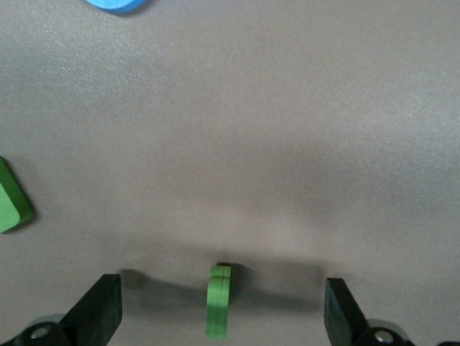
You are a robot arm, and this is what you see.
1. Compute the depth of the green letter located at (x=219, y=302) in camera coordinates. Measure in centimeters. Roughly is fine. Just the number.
13
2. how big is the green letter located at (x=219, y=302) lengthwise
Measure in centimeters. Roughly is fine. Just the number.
3
